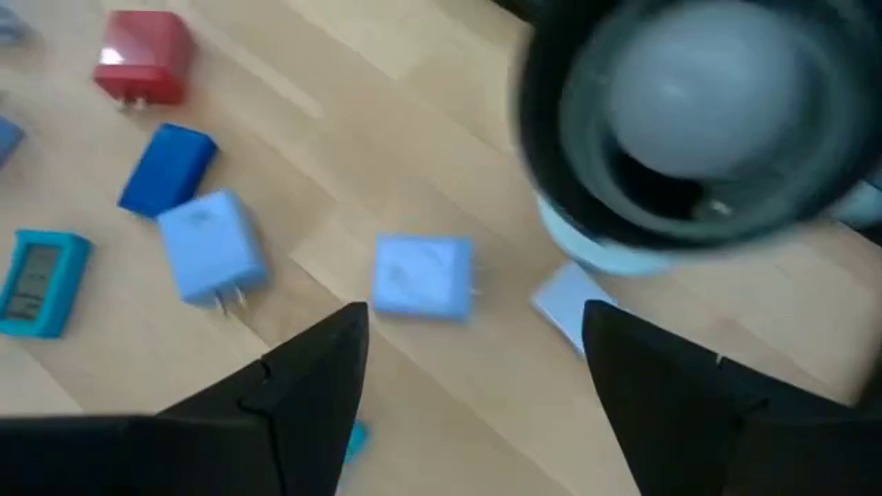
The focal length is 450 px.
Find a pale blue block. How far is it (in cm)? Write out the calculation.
Position in the image: (423, 262)
Endpoints: (374, 274), (472, 279)
Size in the image = √((472 - 374)² + (279 - 274)²) = 98 px
True size ≈ 5.5 cm
Distance from the camera = focal length · true size / size in the image = 450 · 5.5 / 98 = 25.3 cm
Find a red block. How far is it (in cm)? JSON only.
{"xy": [142, 68], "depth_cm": 29.0}
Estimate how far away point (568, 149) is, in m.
0.18
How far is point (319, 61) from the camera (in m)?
0.32
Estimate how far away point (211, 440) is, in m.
0.05
